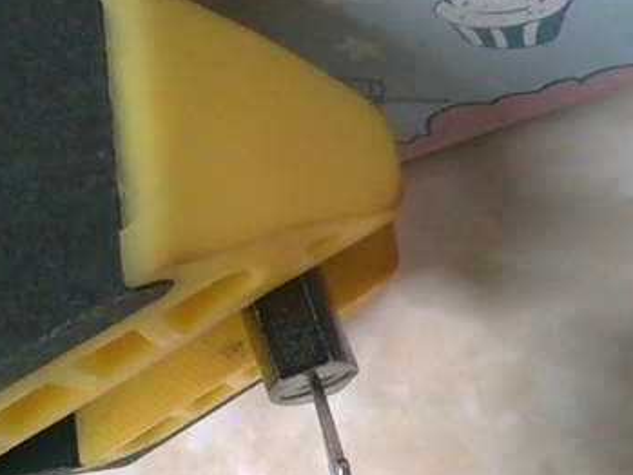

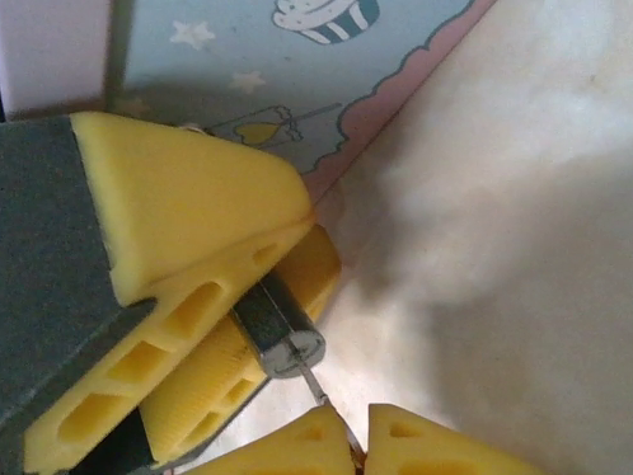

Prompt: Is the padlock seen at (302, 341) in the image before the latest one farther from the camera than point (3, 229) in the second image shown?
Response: Yes

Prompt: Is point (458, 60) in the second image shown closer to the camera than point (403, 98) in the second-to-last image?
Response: Yes

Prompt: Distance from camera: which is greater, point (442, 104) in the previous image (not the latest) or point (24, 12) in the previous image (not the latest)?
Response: Point (442, 104) in the previous image (not the latest)

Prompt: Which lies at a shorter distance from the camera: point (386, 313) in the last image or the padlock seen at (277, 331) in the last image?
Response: The padlock seen at (277, 331) in the last image

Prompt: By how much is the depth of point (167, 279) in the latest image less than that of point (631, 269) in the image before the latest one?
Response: 1.3 inches

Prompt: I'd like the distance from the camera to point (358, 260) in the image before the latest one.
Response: Approximately 4.4 inches

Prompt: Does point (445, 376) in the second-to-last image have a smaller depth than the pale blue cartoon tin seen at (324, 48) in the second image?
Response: No

